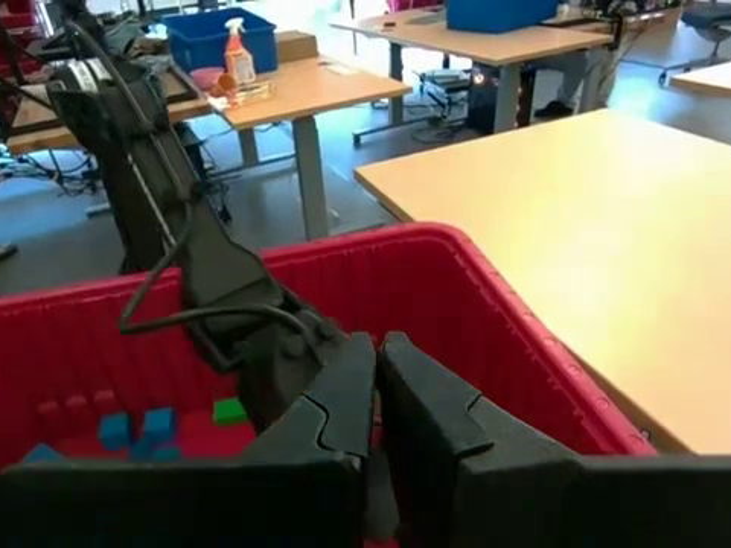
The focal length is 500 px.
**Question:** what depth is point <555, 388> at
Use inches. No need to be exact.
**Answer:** 14

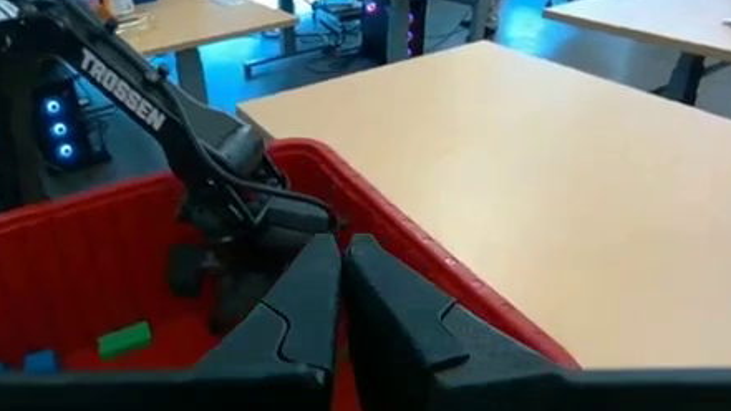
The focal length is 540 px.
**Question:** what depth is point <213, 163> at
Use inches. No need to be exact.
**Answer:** 17

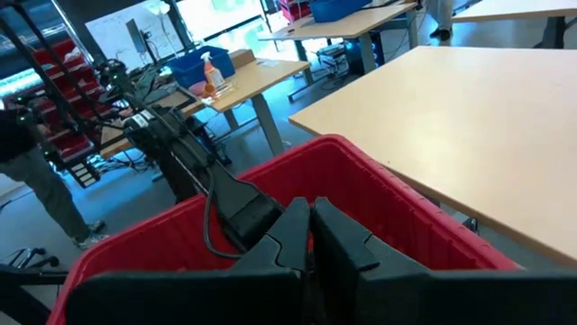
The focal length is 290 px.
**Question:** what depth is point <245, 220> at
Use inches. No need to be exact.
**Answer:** 15

